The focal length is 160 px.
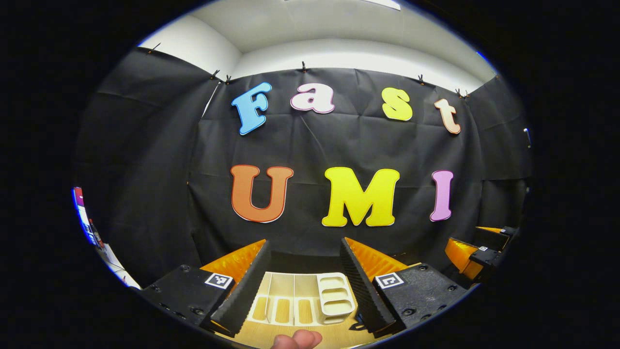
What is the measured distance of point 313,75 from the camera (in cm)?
75.1

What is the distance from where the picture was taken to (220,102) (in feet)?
2.489

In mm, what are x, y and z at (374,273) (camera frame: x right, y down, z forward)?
(44, 75, 77)

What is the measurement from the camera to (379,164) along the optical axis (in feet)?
2.088

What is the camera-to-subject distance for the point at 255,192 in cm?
67.4

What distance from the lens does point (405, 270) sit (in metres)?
0.062

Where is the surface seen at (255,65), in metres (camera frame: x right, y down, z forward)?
(-0.408, -0.946, 0.811)

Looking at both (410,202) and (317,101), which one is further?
(317,101)

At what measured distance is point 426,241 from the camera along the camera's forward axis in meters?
0.585

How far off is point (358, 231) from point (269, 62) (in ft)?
4.435

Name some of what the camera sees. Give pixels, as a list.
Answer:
- wooden table [261,334]
- white bookshelf [302,305]

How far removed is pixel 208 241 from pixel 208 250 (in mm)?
81

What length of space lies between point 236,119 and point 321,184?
62.5 centimetres

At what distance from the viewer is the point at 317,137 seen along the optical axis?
0.690 meters

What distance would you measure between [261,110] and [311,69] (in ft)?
1.505

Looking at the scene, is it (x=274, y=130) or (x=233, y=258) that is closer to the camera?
(x=233, y=258)

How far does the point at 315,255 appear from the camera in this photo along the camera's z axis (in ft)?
2.038

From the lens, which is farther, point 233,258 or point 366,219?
point 366,219
